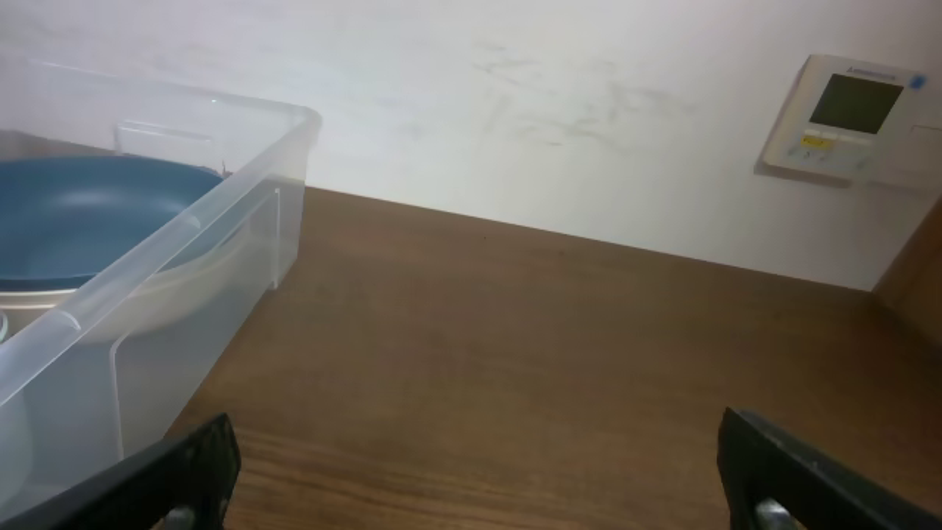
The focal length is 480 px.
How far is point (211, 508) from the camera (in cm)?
8.7
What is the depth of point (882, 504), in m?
0.061
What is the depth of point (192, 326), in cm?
27.3
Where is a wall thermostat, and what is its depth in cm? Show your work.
Location: (845, 119)
Endpoints: (786, 106), (908, 131)
Span in pixels = sqrt((908 - 786)^2 + (131 - 106)^2) = 125 px
Physical span: about 14.0 cm
Depth = focal length * physical span / span in pixels = 480 * 14.0 / 125 = 53.8 cm
